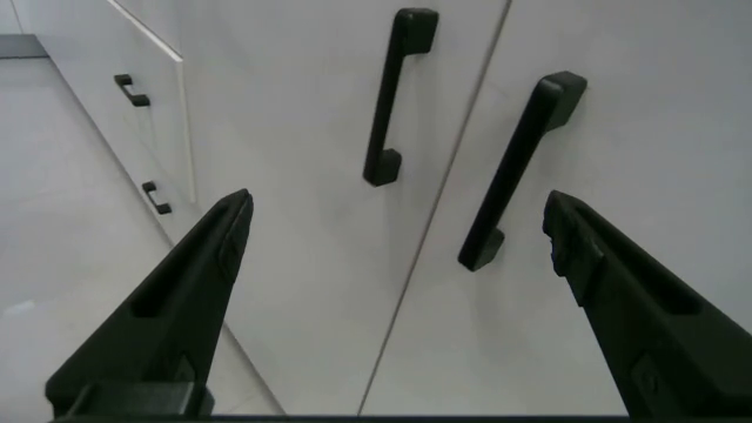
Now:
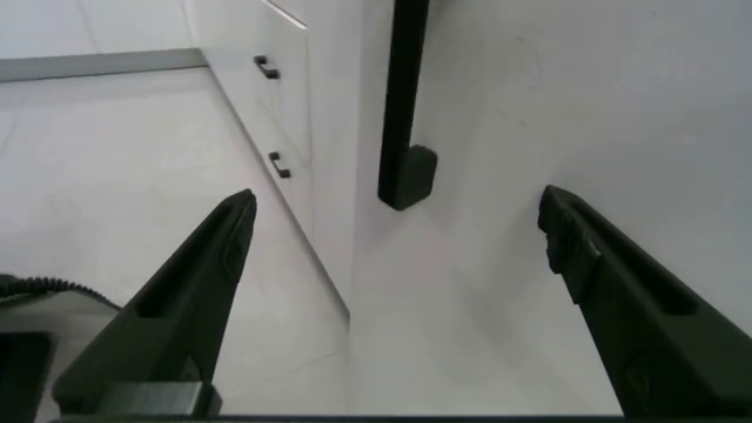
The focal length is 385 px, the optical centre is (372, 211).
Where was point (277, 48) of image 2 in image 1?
[145, 71]
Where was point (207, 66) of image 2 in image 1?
[48, 57]
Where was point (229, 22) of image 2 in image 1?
[75, 21]
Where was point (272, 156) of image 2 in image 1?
[146, 187]
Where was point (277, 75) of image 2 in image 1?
[147, 102]
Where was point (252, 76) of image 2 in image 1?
[113, 91]
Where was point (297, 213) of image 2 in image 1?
hidden
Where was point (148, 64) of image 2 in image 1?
out of view
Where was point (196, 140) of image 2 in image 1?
[42, 157]
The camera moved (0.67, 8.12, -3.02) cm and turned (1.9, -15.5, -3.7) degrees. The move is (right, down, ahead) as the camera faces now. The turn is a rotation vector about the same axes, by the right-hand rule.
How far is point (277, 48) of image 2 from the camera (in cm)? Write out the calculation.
Match in image 1: (145, 71)
Lens distortion: small
Corrected for the turn = (145, 71) rotated by (-1.9, 15.5, 3.7) degrees = (278, 90)
Shift in y = 90 - 48 = 42 px
Pixels from centre = 90 - 211 = -121 px
Depth = (focal length * move down - pixels from centre * move ahead) / shift = (385 * 8.12 - (-121) * (-3.02)) / 42 = (3126.2 - 365.42) / 42 = 2760.78 / 42 = 65.7 cm
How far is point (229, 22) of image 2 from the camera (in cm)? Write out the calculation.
Match in image 1: (75, 21)
Lens distortion: small
Corrected for the turn = (75, 21) rotated by (-1.9, 15.5, 3.7) degrees = (228, 49)
Shift in y = 49 - 22 = 27 px
Pixels from centre = 49 - 211 = -162 px
Depth = (focal length * move down - pixels from centre * move ahead) / shift = (385 * 8.12 - (-162) * (-3.02)) / 27 = (3126.2 - 489.24) / 27 = 2636.96 / 27 = 97.7 cm
